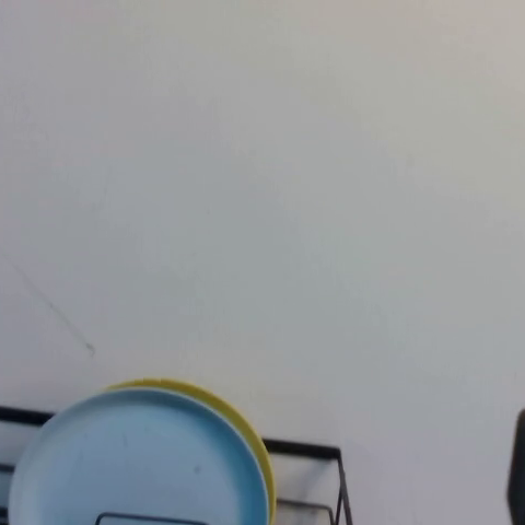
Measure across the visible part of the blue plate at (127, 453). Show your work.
Physical size ≈ 18.7 cm
Edges: (22, 456), (254, 456)
Size in pixels = 254 - 22 = 232 px
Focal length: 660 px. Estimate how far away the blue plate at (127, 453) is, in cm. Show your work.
Depth = focal length × physical size / size in pixels = 660 × 18.7 / 232 = 53.2 cm
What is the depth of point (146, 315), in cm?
60.6
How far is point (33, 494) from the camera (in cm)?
53.2
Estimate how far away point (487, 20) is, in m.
0.601
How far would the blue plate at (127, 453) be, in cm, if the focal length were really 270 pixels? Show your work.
Depth = focal length × physical size / size in pixels = 270 × 18.7 / 232 = 21.8 cm
